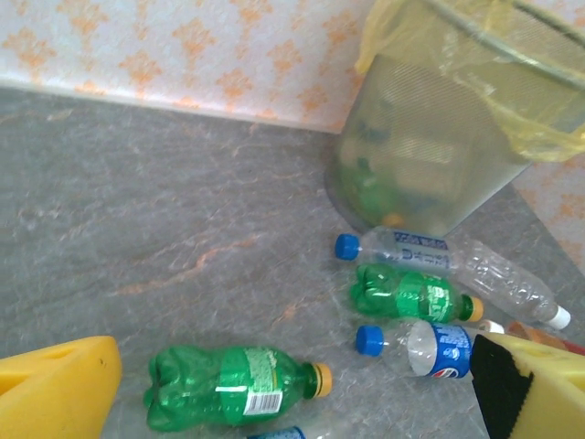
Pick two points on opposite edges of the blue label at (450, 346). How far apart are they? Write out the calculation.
Actual span ≈ 5.1 cm
Edges: (448, 377), (452, 326)
Span in pixels = √((452 − 448)² + (377 − 326)²) = 51 px
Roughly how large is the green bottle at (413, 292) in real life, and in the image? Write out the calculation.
Actual span ≈ 15.6 cm
Edges: (351, 287), (478, 299)
Span in pixels = √((478 − 351)² + (299 − 287)²) = 128 px
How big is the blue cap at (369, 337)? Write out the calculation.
Actual span ≈ 2.9 cm
Edges: (369, 326), (369, 355)
Span in pixels = 355 − 326 = 29 px
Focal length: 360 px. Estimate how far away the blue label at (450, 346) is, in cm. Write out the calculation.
Distance = focal length × actual span / span in pixels = 360 × 5.1 / 51 = 36.0 cm
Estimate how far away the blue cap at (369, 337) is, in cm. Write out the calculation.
Distance = focal length × actual span / span in pixels = 360 × 2.9 / 29 = 36.0 cm
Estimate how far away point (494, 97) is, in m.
0.32
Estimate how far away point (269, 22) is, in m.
0.53
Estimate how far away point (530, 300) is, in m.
0.46
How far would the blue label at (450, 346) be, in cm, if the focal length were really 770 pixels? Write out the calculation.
Distance = focal length × actual span / span in pixels = 770 × 5.1 / 51 = 77.0 cm
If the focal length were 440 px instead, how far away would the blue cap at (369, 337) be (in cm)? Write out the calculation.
Distance = focal length × actual span / span in pixels = 440 × 2.9 / 29 = 44.0 cm
